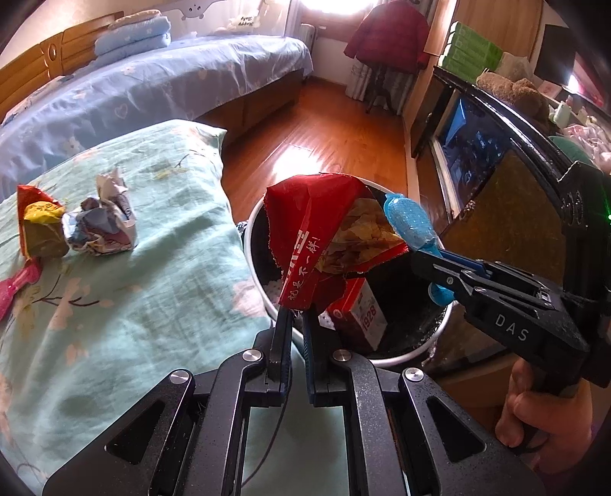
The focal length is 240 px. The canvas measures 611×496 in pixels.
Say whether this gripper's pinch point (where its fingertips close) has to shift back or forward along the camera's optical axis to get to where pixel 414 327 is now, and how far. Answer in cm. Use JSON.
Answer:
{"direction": "forward", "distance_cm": 7.0}

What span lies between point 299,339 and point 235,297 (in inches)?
1.81

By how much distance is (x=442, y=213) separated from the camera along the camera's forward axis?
0.593 meters

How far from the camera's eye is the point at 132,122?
0.394 m

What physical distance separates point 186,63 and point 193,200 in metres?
0.635

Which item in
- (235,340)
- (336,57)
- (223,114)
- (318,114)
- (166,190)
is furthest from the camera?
(336,57)

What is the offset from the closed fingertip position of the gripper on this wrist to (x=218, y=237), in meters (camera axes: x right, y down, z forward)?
(-0.051, -0.044, 0.025)

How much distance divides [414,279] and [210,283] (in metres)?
0.220

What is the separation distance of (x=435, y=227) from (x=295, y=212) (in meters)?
0.666

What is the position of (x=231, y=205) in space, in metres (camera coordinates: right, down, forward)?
(-0.229, -0.168, 0.830)

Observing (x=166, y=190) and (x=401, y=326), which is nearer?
(x=166, y=190)

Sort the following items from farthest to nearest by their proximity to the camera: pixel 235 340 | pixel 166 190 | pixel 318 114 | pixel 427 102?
pixel 318 114, pixel 427 102, pixel 166 190, pixel 235 340

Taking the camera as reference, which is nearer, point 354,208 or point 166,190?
point 354,208

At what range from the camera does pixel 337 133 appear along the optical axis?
1.306m

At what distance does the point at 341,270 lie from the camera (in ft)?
0.339

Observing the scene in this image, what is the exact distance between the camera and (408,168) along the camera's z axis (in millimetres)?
1114

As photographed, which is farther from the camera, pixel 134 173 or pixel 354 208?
pixel 134 173

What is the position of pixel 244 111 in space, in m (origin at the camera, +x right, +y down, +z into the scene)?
(-0.223, -0.621, 0.906)

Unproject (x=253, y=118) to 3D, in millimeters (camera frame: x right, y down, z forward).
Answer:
(-203, -657, 1030)

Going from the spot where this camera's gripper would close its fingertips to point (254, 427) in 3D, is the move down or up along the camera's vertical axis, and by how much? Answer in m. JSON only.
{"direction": "down", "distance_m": 0.052}

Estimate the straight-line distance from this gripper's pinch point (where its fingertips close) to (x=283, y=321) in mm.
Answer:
32

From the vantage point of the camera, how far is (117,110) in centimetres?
34.1

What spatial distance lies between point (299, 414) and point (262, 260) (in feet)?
0.434

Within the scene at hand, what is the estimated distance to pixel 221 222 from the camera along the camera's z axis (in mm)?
169

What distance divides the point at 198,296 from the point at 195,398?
0.074 metres

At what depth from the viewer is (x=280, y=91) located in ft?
3.728

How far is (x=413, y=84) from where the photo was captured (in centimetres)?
148.0
